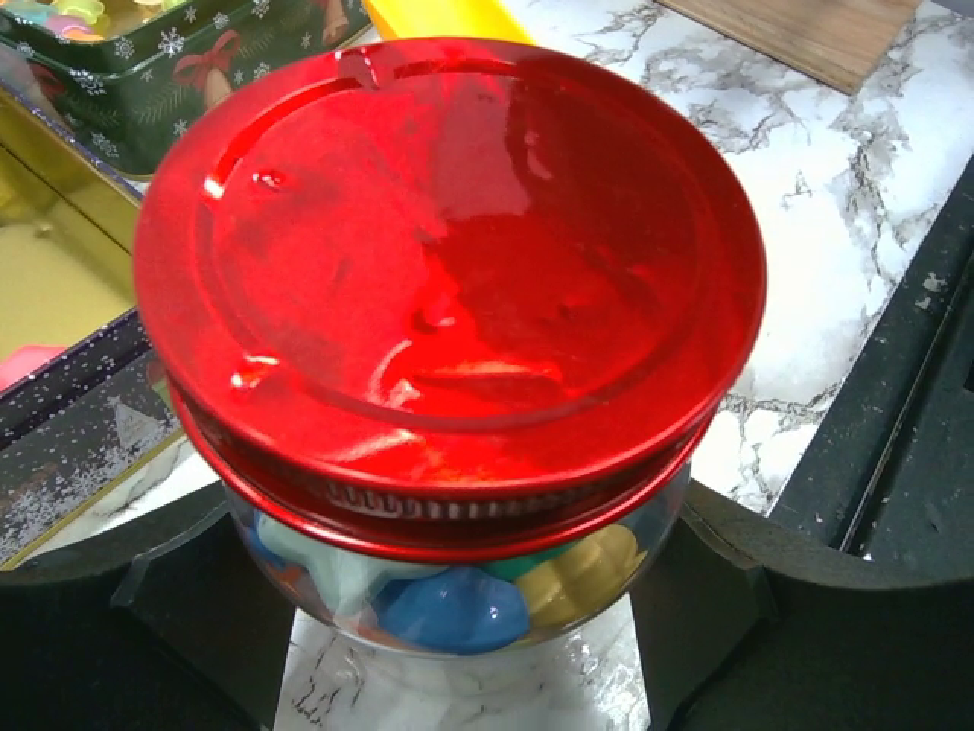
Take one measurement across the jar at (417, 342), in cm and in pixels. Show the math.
Actual size ≈ 8.0 cm
Opposite edges: (300, 607), (547, 50)
Size in pixels = √((547 - 300)² + (607 - 50)²) = 609 px
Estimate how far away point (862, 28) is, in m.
0.37
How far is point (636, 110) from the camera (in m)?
0.07
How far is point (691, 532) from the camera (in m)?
0.09
